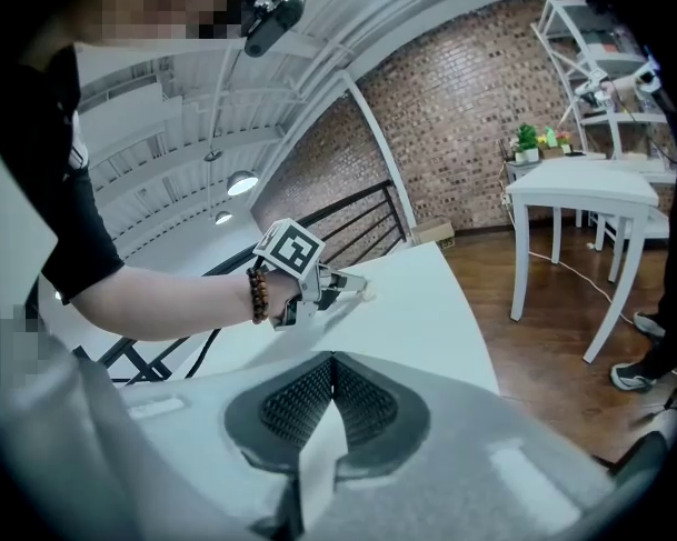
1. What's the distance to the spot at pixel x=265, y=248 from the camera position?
0.22 m
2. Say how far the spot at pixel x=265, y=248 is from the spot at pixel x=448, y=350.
0.26 m
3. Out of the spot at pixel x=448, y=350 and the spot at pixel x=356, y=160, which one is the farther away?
the spot at pixel x=356, y=160
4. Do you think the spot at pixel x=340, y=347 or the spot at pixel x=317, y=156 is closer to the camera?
the spot at pixel x=340, y=347
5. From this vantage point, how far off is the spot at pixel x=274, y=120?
2.32 m
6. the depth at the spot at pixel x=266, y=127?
2.38 m
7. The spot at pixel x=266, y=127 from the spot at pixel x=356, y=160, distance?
1.90 m
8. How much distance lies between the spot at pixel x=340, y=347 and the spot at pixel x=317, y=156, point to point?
3.11 m
